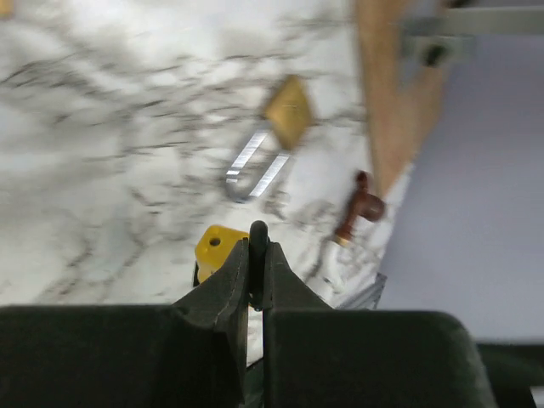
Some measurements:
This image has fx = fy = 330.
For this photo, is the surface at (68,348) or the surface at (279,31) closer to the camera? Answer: the surface at (68,348)
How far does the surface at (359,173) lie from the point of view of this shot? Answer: 0.463 m
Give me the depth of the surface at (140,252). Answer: 0.235 m
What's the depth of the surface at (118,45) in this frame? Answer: 0.176 m
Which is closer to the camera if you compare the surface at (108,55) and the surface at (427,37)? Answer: the surface at (108,55)
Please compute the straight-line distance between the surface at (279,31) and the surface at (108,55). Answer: 0.138 m
